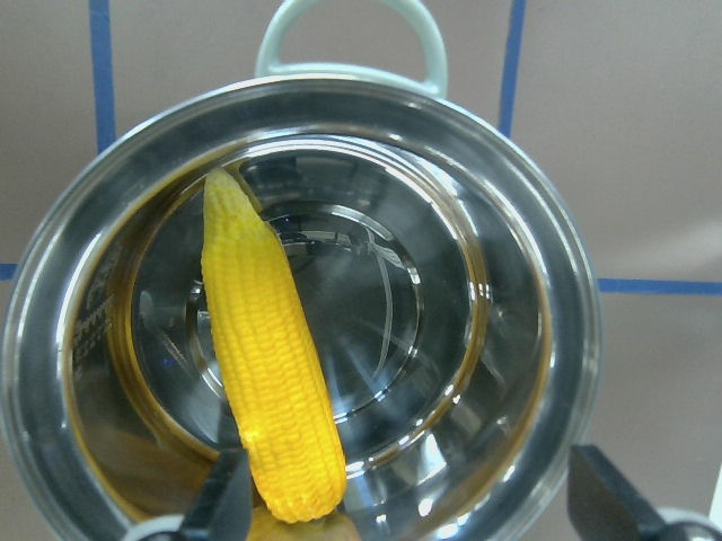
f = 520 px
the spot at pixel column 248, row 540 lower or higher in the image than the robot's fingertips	lower
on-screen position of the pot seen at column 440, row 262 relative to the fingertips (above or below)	above
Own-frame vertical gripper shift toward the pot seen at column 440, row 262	up
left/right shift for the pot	right: 3 centimetres
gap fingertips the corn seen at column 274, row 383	9 centimetres
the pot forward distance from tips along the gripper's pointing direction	12 centimetres
